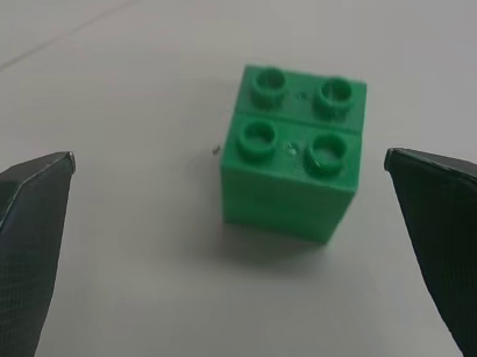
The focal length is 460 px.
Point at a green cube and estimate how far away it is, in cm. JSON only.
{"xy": [292, 148], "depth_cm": 10.3}
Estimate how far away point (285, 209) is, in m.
0.110
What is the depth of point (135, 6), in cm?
17.9
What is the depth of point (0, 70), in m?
0.168
